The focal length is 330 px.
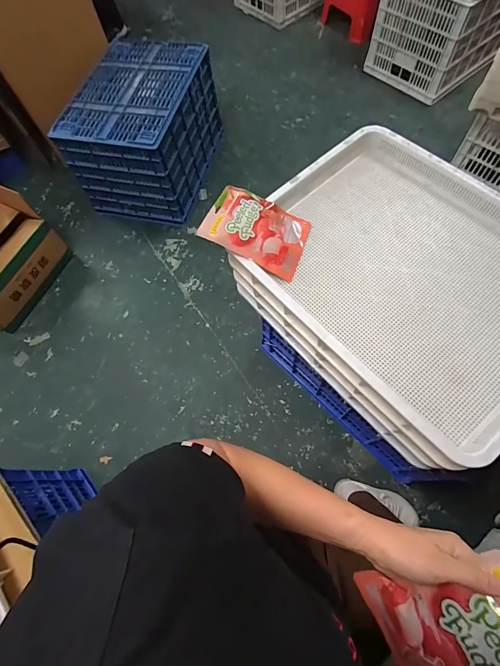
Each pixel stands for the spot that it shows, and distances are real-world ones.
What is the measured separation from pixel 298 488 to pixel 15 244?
1449mm

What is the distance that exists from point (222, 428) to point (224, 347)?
0.316 meters

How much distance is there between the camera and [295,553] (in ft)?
1.596

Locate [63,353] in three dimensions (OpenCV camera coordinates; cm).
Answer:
(-76.0, 8.4, 136.0)

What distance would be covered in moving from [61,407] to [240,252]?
100.9 cm

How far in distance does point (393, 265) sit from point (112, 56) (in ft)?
5.010

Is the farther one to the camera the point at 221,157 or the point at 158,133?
the point at 221,157

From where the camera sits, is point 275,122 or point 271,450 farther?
point 275,122

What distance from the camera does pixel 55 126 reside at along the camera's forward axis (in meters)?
1.279

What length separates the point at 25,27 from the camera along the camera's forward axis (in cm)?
135.0

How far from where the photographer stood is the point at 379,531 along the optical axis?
0.363 meters

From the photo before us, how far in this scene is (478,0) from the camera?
1.399m

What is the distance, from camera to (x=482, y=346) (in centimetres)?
64.2

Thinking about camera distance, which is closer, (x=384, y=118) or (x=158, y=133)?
(x=158, y=133)

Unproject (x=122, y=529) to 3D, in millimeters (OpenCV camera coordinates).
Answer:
(-68, 105, 177)

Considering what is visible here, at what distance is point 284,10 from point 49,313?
2.228 m

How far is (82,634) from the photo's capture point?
0.149 m

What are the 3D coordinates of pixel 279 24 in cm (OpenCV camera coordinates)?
(18.3, -191.2, 207.1)

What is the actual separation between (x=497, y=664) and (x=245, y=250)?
2.123 ft

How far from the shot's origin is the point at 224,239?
0.678 m

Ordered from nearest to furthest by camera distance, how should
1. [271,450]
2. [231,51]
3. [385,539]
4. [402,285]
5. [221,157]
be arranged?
1. [385,539]
2. [402,285]
3. [271,450]
4. [221,157]
5. [231,51]

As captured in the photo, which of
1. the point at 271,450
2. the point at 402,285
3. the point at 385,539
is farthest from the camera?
the point at 271,450

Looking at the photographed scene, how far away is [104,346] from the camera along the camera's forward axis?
4.493ft
